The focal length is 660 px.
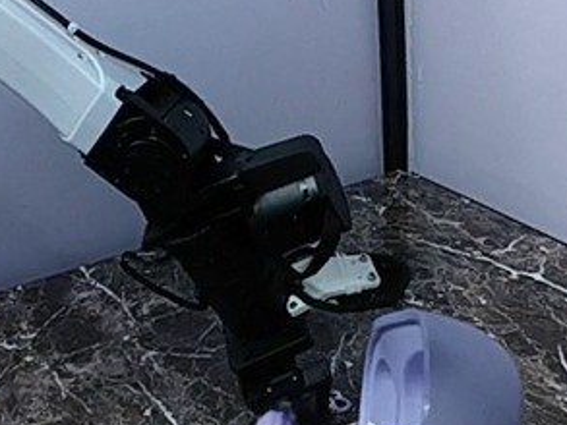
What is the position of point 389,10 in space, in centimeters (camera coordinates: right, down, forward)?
(16.5, -31.2, 98.5)

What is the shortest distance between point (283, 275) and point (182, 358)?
216mm

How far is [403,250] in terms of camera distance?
79.8 cm

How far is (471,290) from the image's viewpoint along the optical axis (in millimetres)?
702

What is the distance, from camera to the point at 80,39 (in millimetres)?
401

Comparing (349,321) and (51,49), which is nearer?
(51,49)

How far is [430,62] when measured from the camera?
964 millimetres

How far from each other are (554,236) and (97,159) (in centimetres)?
63.8

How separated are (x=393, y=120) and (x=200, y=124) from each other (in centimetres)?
68.2

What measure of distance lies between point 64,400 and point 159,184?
0.284 meters

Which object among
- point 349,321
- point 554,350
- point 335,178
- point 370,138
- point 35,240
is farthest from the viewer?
point 370,138

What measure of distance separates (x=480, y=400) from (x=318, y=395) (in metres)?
0.462

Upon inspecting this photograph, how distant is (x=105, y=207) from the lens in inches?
34.12

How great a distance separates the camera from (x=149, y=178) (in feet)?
1.329

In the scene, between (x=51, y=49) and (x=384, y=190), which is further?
(x=384, y=190)

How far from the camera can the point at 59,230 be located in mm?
837

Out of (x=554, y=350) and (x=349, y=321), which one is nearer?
(x=554, y=350)

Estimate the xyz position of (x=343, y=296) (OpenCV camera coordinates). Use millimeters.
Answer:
(45, 63, 495)

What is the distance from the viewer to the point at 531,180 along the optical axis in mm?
836

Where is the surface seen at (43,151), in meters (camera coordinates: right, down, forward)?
(-0.301, -0.076, 0.793)

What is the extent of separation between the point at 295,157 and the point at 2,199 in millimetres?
515

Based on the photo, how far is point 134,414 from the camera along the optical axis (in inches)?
21.86

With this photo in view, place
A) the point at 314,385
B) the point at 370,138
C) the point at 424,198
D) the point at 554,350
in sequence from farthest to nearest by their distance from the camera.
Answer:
the point at 370,138, the point at 424,198, the point at 554,350, the point at 314,385
